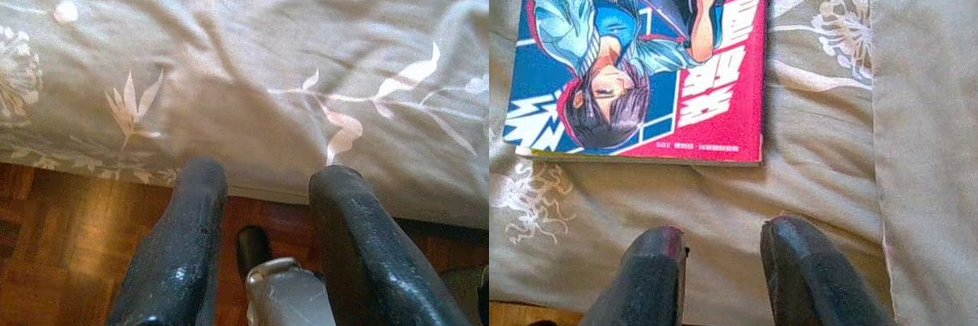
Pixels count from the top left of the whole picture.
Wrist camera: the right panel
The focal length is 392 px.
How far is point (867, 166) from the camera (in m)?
0.217
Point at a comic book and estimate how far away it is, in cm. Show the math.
Pixel: (645, 71)
Opposite edges: (513, 68), (762, 77)
Size in the image = √((762 - 513)² + (77 - 68)²) = 249 px
Real size ≈ 15.4 cm
Depth = focal length × real size / size in the image = 392 × 15.4 / 249 = 24.2 cm
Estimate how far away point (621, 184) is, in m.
0.240
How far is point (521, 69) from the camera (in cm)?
24.2
